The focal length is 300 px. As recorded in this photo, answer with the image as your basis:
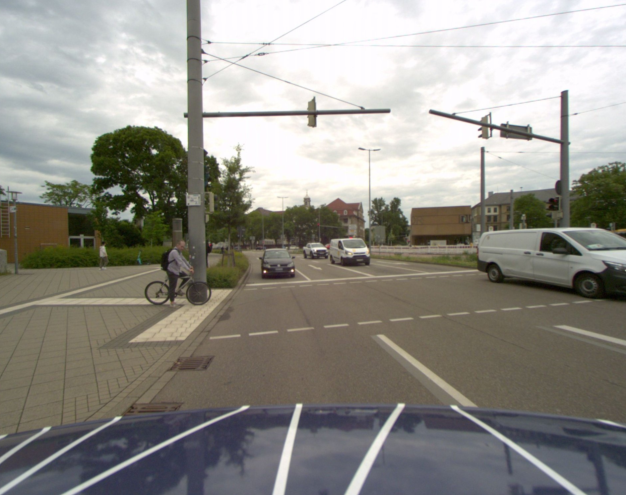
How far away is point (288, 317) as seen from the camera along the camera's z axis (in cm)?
725

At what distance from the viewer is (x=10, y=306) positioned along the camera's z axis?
25.2 ft

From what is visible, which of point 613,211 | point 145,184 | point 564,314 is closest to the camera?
point 564,314

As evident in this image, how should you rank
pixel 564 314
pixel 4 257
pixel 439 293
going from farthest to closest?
pixel 4 257 → pixel 439 293 → pixel 564 314

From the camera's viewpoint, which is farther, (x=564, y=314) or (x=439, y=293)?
(x=439, y=293)

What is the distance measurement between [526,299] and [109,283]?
1492 cm

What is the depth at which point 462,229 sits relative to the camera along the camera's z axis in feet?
167

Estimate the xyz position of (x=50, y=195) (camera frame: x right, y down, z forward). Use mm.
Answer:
(-59321, -11726, 65715)

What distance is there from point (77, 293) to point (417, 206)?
50.8m

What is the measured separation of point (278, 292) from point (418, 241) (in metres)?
49.9

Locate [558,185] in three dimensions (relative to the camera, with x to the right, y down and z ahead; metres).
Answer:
(9.65, -2.40, 12.41)

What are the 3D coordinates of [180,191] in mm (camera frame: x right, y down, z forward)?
(-20465, -8494, 45640)

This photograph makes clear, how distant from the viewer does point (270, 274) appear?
14.3 metres

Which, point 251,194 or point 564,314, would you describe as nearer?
point 564,314

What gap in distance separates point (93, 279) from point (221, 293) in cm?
759

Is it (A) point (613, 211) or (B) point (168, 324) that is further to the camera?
(A) point (613, 211)

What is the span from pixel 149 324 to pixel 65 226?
27287mm

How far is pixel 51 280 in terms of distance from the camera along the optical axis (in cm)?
1296

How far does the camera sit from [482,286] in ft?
36.5

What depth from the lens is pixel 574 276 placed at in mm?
8229

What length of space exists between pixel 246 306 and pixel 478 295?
7.10 metres

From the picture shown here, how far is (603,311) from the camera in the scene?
717cm

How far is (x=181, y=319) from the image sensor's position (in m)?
6.92
